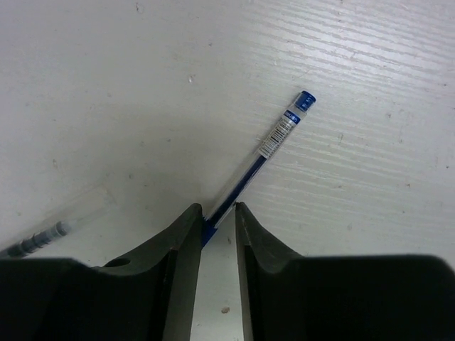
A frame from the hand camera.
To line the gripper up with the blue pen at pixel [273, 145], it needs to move 1.1 inches to the right.
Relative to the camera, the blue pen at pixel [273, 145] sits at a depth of 5.7 inches.
